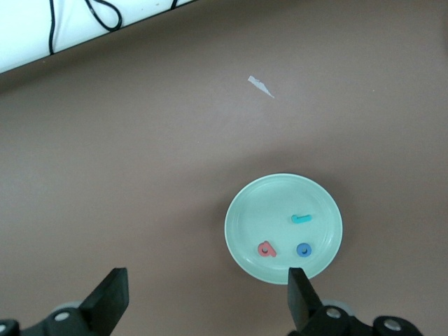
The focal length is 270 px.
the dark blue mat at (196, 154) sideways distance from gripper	Dark blue mat not found.
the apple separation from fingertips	Not in view.
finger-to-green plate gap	32.5cm.
